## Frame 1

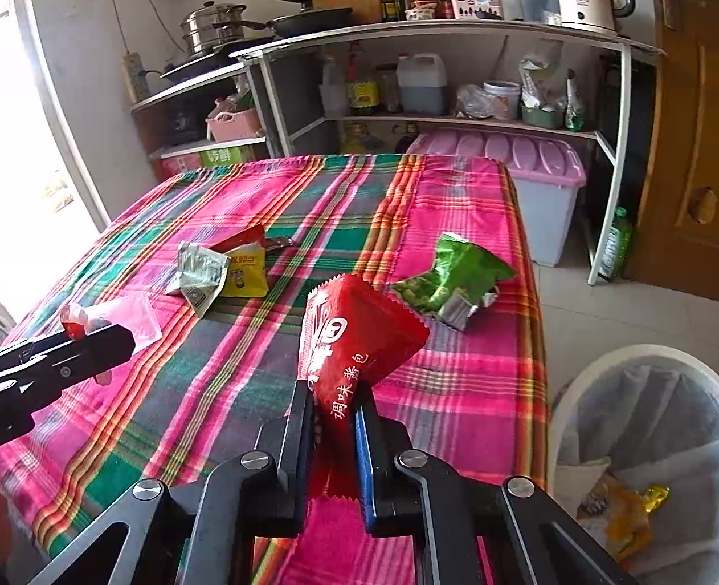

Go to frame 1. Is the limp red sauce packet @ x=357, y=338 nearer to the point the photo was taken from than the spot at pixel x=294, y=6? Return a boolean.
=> True
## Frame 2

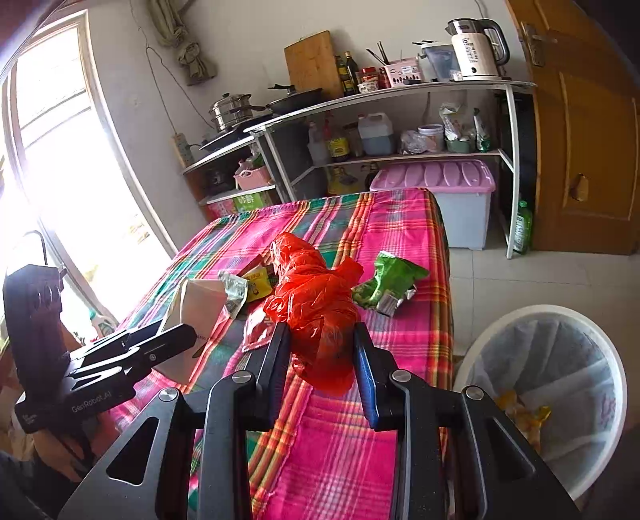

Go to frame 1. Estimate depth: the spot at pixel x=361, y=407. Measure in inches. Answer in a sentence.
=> Its depth is about 4.0 inches.
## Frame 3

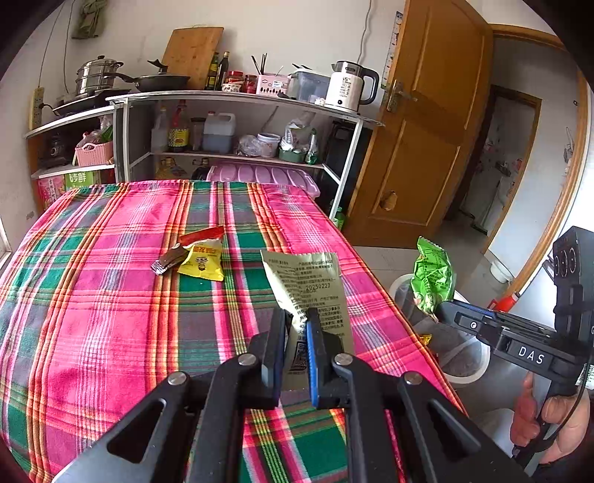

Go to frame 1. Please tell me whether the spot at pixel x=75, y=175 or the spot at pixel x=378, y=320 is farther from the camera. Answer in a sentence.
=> The spot at pixel x=75, y=175 is the farther one.
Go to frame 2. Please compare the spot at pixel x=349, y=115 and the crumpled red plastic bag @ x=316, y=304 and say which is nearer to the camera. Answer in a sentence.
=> It looks like the crumpled red plastic bag @ x=316, y=304 is nearer.
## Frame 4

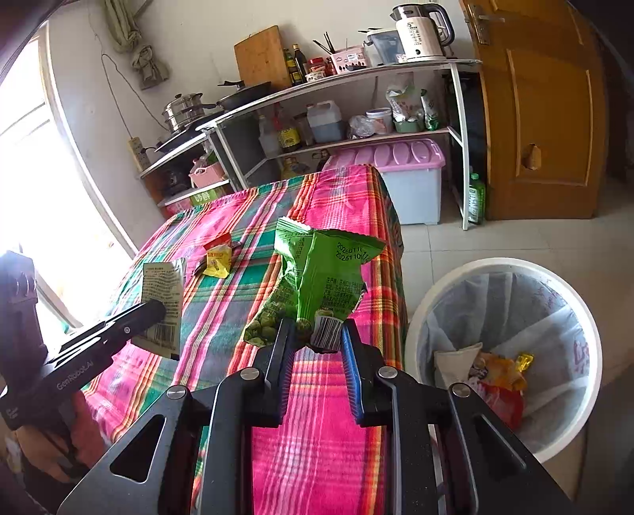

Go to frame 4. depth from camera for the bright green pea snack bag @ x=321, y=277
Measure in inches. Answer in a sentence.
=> The bright green pea snack bag @ x=321, y=277 sits about 4.6 inches away.
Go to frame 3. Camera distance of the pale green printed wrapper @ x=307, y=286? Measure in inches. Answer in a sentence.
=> The pale green printed wrapper @ x=307, y=286 sits about 5.1 inches away.
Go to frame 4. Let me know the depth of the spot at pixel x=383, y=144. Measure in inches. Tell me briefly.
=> About 43.3 inches.
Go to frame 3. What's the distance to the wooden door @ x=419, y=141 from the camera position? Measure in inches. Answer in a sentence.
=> The depth is 39.1 inches.
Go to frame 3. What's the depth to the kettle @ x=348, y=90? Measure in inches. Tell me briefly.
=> 28.9 inches or so.
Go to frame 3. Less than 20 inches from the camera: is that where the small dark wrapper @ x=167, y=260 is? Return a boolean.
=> True
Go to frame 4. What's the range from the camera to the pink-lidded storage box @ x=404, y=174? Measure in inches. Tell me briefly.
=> About 34.8 inches from the camera.
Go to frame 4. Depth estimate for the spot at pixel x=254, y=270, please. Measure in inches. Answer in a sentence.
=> I'd estimate 12.2 inches.
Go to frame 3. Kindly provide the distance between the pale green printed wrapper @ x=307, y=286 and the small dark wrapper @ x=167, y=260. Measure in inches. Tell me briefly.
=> Best guess: 7.4 inches.
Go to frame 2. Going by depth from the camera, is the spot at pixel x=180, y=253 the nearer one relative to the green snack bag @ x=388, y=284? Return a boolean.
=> False
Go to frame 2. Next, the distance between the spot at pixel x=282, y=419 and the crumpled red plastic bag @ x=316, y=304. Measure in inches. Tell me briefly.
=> Close to 5.3 inches.
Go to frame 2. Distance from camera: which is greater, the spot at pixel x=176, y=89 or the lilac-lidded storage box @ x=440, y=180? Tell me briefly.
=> the spot at pixel x=176, y=89
